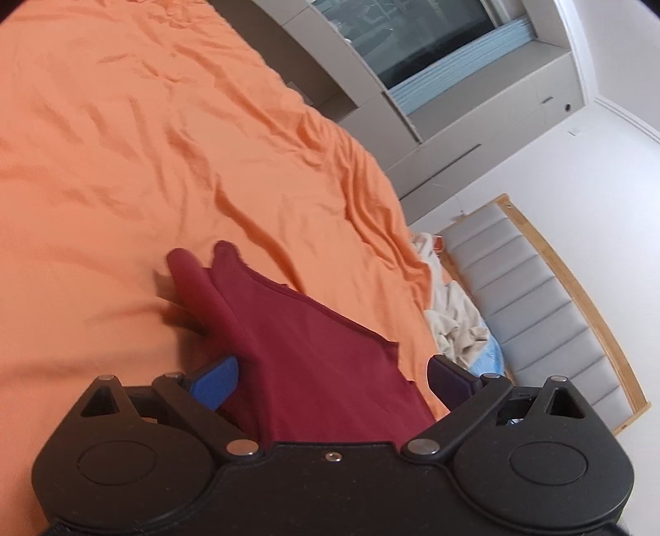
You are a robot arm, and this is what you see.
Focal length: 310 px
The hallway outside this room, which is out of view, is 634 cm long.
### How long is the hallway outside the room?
The hallway is 634 cm long.

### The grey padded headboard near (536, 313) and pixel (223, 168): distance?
The distance of the grey padded headboard near (536, 313) from pixel (223, 168) is about 55.2 in.

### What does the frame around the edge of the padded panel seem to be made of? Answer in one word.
Wood

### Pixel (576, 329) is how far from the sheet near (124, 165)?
The sheet near (124, 165) and pixel (576, 329) are 61.6 in apart.

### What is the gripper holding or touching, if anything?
The gripper seems to be holding a piece of dark red cloth.

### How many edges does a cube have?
A cube has 12 edges.

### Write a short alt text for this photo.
A robot gripper reaches over a bed in a bright room with pale built-in cabinets.

